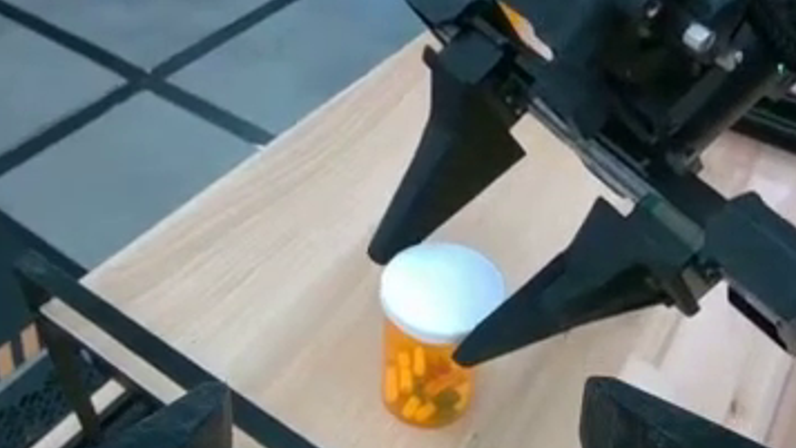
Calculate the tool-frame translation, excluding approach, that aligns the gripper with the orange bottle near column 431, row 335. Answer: You'd move 21mm right and 46mm down.
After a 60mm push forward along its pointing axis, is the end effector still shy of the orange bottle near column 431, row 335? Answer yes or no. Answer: Yes.
